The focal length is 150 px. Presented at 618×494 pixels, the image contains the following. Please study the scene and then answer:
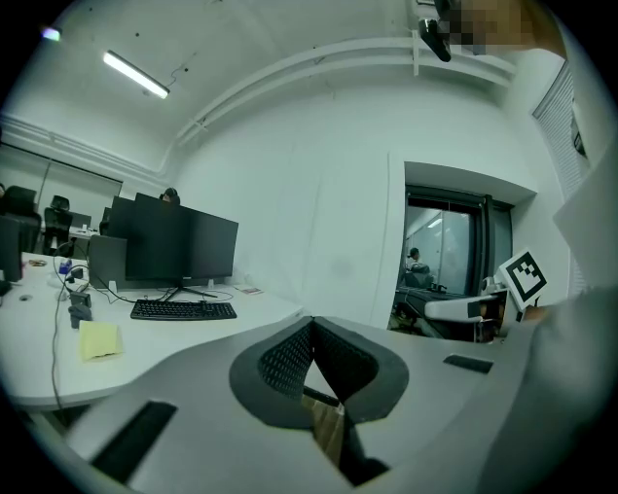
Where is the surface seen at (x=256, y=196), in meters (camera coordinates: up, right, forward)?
(0.442, -0.464, 1.219)

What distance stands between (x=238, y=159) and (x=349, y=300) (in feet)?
5.82

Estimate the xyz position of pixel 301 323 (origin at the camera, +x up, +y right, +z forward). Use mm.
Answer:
(-53, -5, 94)

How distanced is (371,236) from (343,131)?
895 millimetres

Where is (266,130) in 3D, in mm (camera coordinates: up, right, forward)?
(1305, -483, 1360)

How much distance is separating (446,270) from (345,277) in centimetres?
130.1

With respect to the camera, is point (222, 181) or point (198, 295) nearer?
point (198, 295)

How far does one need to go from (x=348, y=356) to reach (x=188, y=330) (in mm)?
591

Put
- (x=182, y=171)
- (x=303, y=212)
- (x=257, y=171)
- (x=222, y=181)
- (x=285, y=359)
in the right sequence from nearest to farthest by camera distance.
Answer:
(x=285, y=359) < (x=303, y=212) < (x=257, y=171) < (x=222, y=181) < (x=182, y=171)

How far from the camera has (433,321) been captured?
144mm

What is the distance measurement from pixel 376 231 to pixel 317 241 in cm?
36.4

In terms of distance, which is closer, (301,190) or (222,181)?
(301,190)

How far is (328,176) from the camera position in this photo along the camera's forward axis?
0.98 m

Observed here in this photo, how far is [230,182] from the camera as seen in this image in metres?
1.42

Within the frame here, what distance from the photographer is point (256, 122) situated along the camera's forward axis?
4.860ft

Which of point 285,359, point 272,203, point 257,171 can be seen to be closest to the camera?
point 285,359

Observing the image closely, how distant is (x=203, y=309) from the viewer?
52.8 centimetres

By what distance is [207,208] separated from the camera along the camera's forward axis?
4.971 ft

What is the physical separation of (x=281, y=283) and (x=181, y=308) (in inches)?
24.82

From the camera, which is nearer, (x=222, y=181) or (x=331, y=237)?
(x=331, y=237)

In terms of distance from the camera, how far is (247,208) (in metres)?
1.24

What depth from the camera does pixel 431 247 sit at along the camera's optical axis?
1.32 m

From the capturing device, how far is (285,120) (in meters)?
1.28
